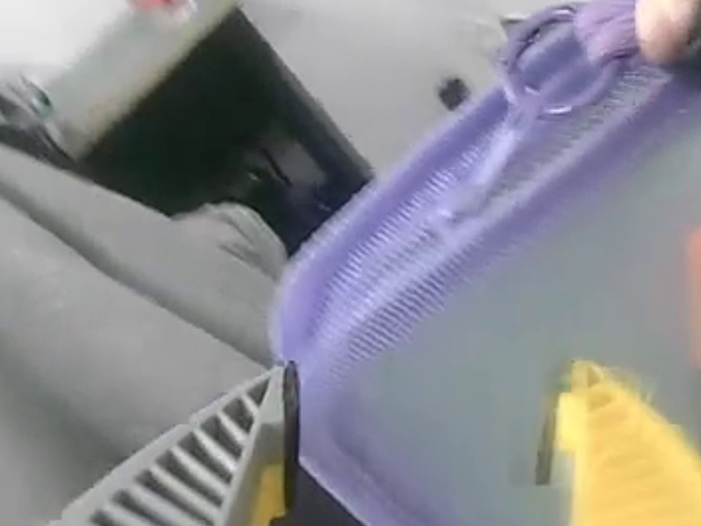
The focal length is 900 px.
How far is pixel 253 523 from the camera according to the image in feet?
0.369

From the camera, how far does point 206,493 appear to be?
0.107m

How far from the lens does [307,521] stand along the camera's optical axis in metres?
0.509

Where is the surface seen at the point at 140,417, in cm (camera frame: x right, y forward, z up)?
(-15.1, 66.6, -11.1)

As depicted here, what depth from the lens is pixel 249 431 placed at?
0.393ft

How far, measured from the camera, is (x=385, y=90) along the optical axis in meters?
1.648

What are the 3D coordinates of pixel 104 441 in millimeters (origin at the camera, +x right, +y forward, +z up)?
(-176, 667, -127)

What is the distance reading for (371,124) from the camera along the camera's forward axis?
166.8cm

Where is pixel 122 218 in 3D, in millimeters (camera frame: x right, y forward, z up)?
(-165, 667, 33)

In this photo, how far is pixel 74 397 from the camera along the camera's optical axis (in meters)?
0.661

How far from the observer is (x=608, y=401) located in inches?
4.96

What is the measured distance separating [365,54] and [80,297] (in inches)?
42.30

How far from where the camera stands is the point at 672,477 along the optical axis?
0.346 ft
